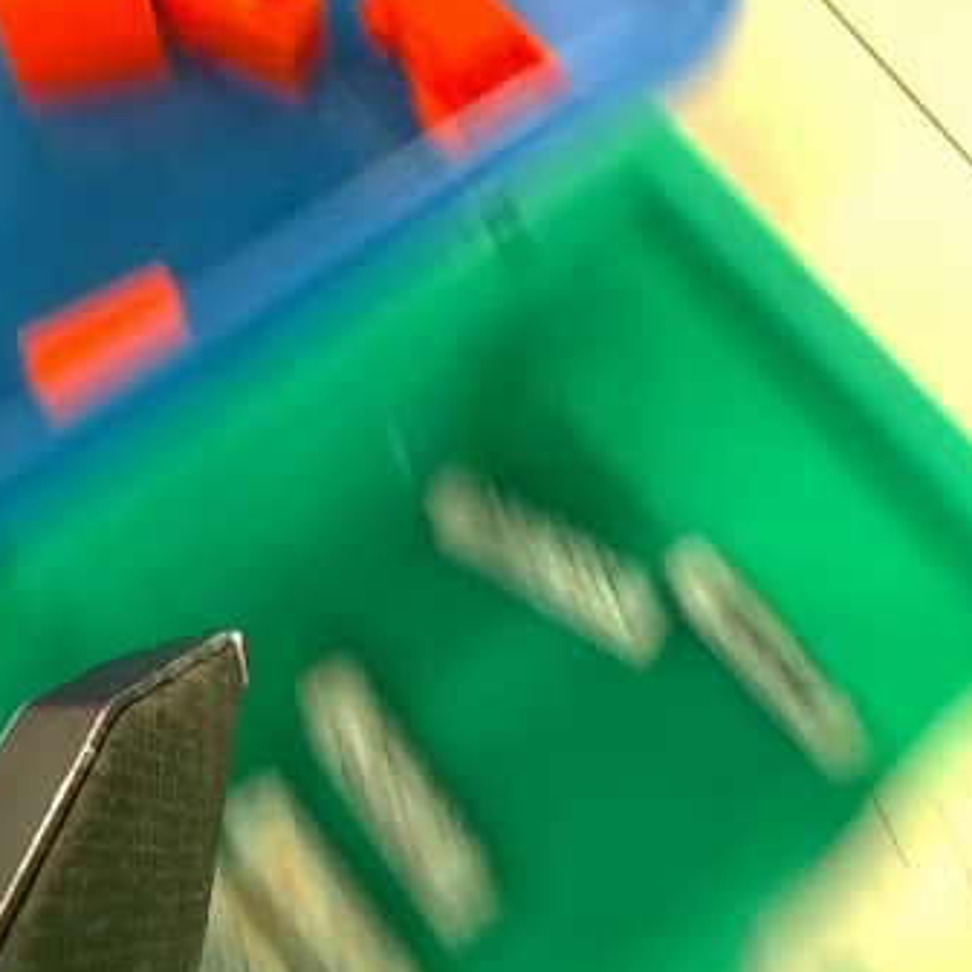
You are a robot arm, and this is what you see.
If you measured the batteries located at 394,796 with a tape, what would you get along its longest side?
It comes to about 54 mm.

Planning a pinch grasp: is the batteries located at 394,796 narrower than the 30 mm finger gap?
Yes

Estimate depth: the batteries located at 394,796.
I'd estimate 203 mm.

